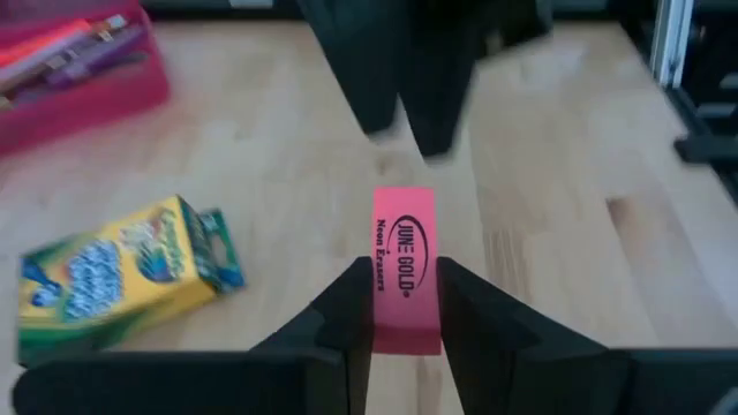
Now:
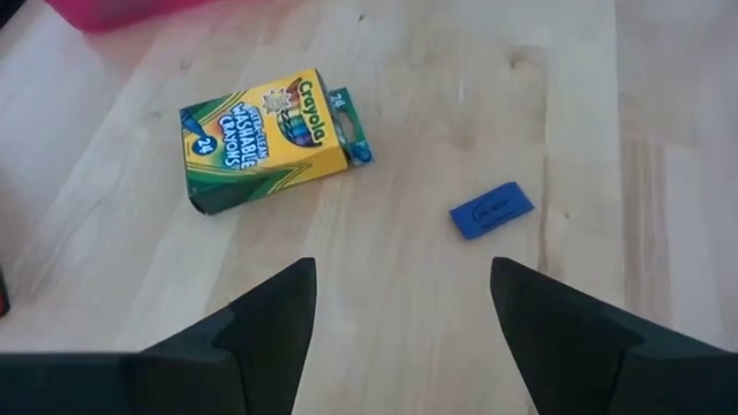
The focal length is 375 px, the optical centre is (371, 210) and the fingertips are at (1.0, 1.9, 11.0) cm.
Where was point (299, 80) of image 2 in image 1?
[161, 210]
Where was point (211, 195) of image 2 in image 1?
[51, 353]
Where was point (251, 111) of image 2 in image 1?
[108, 248]
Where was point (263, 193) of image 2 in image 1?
[117, 340]
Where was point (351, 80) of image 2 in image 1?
[225, 200]
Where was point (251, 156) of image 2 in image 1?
[103, 300]
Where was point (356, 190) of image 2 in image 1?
[227, 319]
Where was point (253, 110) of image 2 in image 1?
[109, 246]
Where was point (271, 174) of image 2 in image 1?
[125, 318]
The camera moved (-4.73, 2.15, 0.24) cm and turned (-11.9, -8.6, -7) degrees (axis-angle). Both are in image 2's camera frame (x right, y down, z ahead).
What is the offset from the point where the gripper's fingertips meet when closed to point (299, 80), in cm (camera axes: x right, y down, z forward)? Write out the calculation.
Match in image 1: (161, 210)
Lens distortion: small
Corrected for the turn = (161, 210) rotated by (11.9, 8.6, 7) degrees = (231, 112)
Parallax in x = 231 − 299 = -68 px
Pixels from centre = 231 − 371 = -140 px
Depth = (focal length × move right − pixels from centre × move ahead) / parallax = (375 × (-4.73) − (-140) × 0.24) / (-68) = (-1773.75 − (-33.6)) / (-68) = -1740.15 / (-68) = 25.6 cm
Right of the camera ≈ -5.0 cm
Down from the camera ≈ -9.0 cm
Offset = (right, down, depth) − fingertips = (-5.0, -9.0, 25.6) − (1.0, 1.9, 11.0) = (-6.0, -10.9, 14.6) cm
Between the fingers? no
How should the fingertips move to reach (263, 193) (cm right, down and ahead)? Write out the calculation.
Match in image 1: (117, 340)
Lens distortion: small
Corrected for the turn = (117, 340) rotated by (11.9, 8.6, 7) degrees = (192, 226)
Parallax in x = 192 − 263 = -71 px
Pixels from centre = 192 − 371 = -179 px
Depth = (focal length × move right − pixels from centre × move ahead) / parallax = (375 × (-4.73) − (-179) × 0.24) / (-71) = (-1773.75 − (-42.96)) / (-71) = -1730.79 / (-71) = 24.4 cm
Right of the camera = (x − centre x) × depth / focal length = (263 − 371) × 24.4 / 375 = -7.0 cm
Down from the camera = (y − centre y) × depth / focal length = (193 − 210) × 24.4 / 375 = -1.1 cm
Offset = (right, down, depth) − fingertips = (-7.0, -1.1, 24.4) − (1.0, 1.9, 11.0) = (-8.0, -3.0, 13.4) cm
Between the fingers? no
